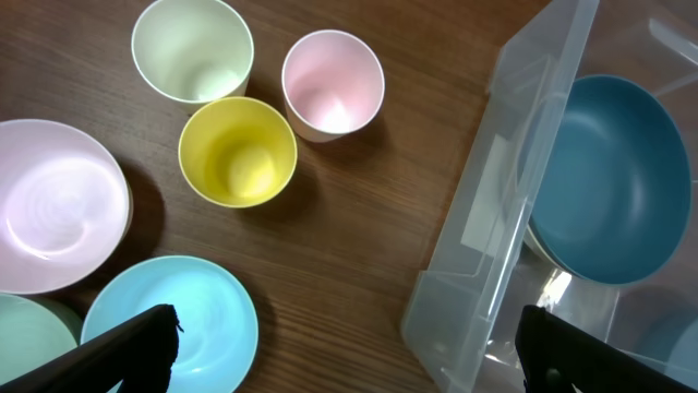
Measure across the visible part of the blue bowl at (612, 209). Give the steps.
Physical size ≈ 19.4 cm
Edges: (590, 278), (649, 94)
Size in pixels = √((649 − 590)² + (278 − 94)²) = 193 px
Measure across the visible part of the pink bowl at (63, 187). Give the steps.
Physical size ≈ 11.9 cm
Edges: (65, 126), (65, 285)
Size in pixels = 285 − 126 = 159 px
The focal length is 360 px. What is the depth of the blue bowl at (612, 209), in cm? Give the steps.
Depth = focal length × physical size / size in pixels = 360 × 19.4 / 193 = 36.2 cm
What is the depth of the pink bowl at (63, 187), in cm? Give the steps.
Depth = focal length × physical size / size in pixels = 360 × 11.9 / 159 = 26.9 cm
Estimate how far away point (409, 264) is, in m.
0.349
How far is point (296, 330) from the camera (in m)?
0.321
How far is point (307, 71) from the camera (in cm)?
30.5
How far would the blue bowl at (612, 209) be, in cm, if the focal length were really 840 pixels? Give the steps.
Depth = focal length × physical size / size in pixels = 840 × 19.4 / 193 = 84.4 cm
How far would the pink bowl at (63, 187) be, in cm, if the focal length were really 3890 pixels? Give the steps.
Depth = focal length × physical size / size in pixels = 3890 × 11.9 / 159 = 291.1 cm
